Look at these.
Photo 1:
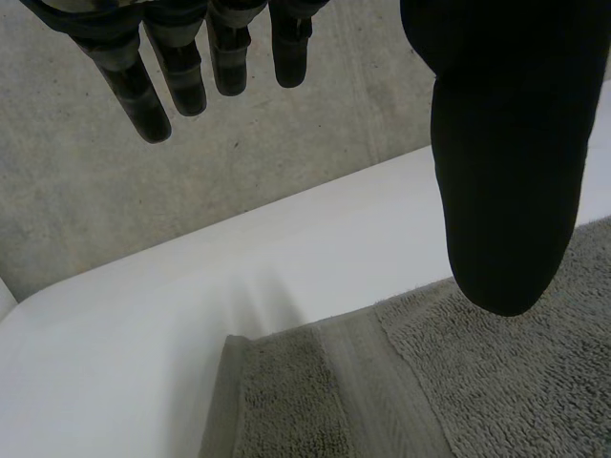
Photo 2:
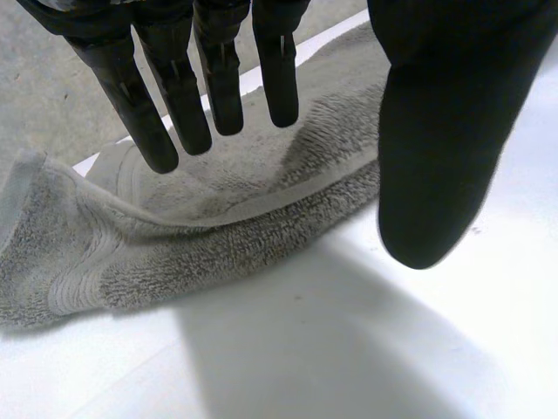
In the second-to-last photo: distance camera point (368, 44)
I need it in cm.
Around 56 cm
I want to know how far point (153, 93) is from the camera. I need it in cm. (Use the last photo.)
Around 61 cm
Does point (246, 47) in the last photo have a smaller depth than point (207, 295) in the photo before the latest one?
No
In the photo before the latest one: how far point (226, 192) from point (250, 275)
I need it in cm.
Around 21 cm
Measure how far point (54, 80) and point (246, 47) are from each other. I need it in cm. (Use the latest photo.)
Around 34 cm
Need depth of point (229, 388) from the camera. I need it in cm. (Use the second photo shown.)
Around 21 cm
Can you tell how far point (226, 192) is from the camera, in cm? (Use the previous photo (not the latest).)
Around 56 cm
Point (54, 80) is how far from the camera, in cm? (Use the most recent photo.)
Around 54 cm
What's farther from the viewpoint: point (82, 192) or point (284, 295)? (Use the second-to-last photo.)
Point (82, 192)
